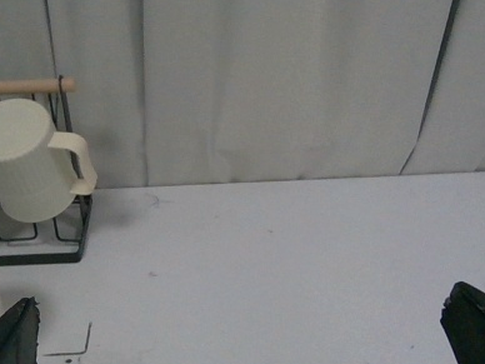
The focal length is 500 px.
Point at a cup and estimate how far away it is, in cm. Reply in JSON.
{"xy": [18, 148], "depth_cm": 42.1}
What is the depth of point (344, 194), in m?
0.63
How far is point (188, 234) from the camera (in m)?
0.56
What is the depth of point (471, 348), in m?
0.09
